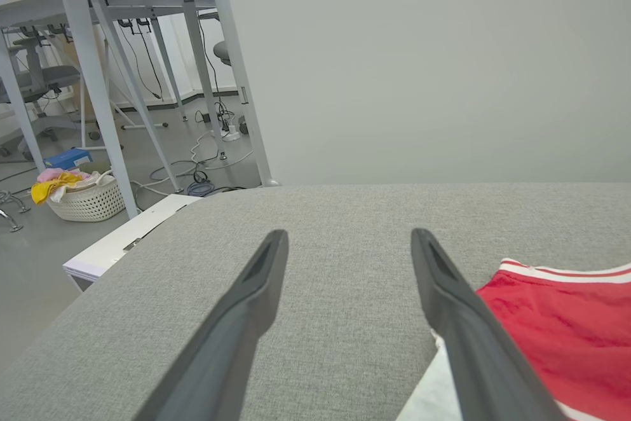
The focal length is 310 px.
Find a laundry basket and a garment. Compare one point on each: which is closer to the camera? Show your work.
Laundry basket: pixel (91, 204), depth ~ 111.5 cm
Garment: pixel (625, 331), depth ~ 18.4 cm
Comparison: 18.4 < 111.5
Closer to the camera: garment
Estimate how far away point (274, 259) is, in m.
0.089
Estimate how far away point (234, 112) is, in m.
2.316
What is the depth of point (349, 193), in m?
0.402
